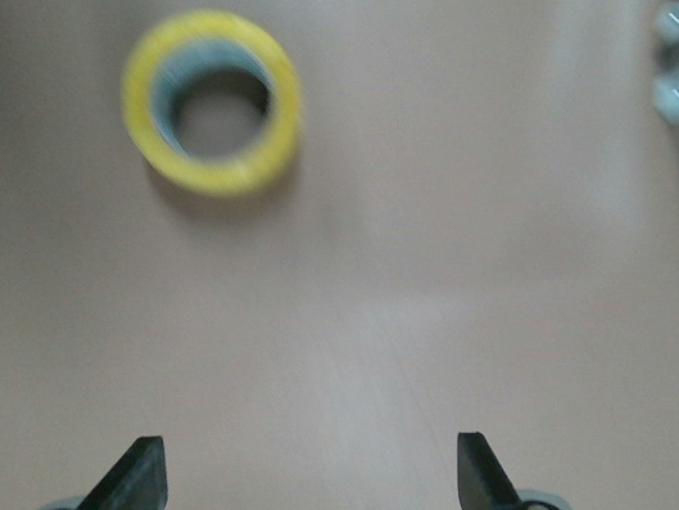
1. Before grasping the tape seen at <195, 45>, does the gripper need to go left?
yes
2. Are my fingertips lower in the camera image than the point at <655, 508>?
No.
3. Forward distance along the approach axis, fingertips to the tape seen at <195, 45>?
194 millimeters along the approach axis.
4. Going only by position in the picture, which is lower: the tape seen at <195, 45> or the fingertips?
In the picture, the fingertips appear lower than the tape seen at <195, 45>.
